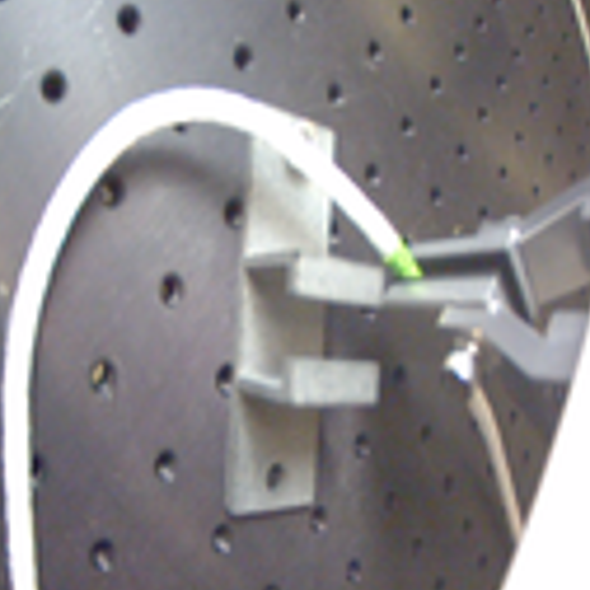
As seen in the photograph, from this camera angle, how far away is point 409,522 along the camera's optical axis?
0.577 ft

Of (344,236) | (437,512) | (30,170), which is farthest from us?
(437,512)

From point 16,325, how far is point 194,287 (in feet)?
0.154

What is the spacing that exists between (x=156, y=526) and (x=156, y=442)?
0.017 metres

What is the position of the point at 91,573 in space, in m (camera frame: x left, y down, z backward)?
(0.051, 0.052, -0.109)

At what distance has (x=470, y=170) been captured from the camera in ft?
0.647

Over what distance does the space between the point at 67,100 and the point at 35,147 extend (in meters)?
0.012

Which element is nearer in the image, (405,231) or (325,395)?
(325,395)

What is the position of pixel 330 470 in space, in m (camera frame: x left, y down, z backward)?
(-0.011, 0.042, -0.153)

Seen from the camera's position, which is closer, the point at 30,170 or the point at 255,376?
the point at 30,170

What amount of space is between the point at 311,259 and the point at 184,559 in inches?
2.74

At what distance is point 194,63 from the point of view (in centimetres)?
12.6

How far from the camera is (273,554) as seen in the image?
14.1 centimetres

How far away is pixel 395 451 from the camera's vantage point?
17.1 centimetres

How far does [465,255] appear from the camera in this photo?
0.118 metres

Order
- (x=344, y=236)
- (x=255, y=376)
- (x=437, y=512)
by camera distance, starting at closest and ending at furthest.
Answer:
(x=255, y=376)
(x=344, y=236)
(x=437, y=512)

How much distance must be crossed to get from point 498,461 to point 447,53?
0.130 metres

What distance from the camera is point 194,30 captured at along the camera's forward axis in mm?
126

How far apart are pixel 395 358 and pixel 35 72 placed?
0.132 metres

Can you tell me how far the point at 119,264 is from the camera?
4.52 inches

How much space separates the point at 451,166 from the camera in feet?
0.622

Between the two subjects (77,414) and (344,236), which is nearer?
(77,414)

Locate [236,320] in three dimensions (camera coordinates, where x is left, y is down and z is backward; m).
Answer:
(0.016, 0.005, -0.134)
